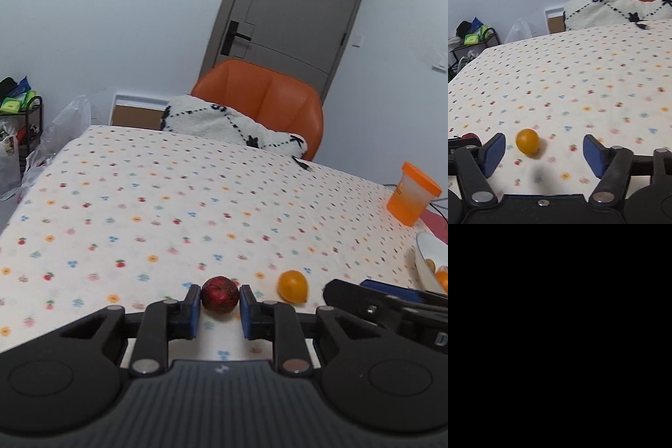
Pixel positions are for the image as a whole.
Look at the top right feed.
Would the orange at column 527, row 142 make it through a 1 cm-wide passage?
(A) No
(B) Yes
(A) No
